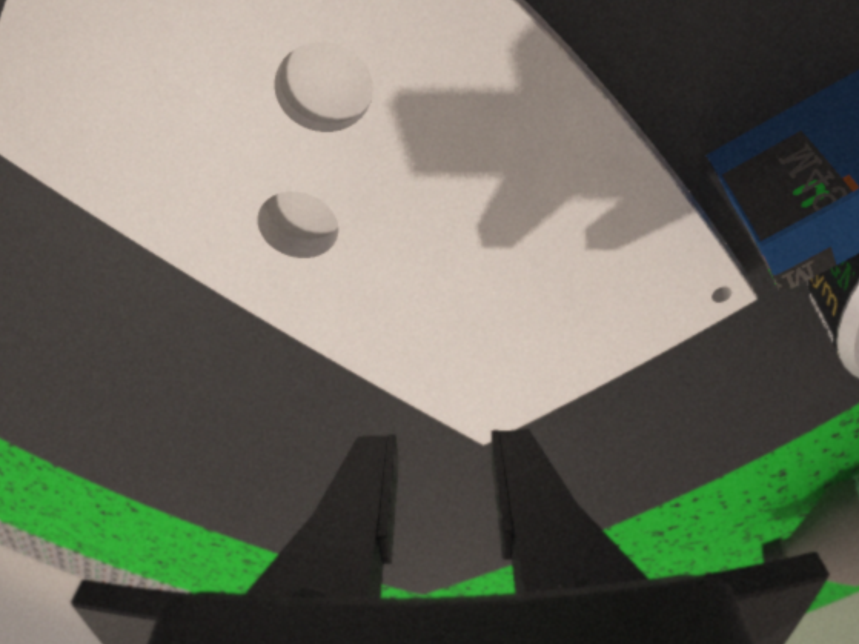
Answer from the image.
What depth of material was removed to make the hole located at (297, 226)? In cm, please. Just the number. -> 0.9
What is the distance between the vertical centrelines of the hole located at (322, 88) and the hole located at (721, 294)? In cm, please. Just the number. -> 12.5
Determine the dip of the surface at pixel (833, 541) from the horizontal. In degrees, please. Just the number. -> 76
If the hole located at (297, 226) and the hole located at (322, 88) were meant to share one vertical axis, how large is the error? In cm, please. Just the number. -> 4.0
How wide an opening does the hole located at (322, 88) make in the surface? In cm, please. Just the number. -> 2.2
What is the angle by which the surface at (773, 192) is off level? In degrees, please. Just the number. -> 90
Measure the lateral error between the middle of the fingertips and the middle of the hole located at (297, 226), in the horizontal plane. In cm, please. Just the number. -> 4.4
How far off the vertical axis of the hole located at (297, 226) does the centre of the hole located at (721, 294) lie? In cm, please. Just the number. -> 12.4
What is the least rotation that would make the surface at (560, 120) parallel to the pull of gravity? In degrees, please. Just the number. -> 90
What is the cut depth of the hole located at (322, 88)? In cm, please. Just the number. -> 0.5
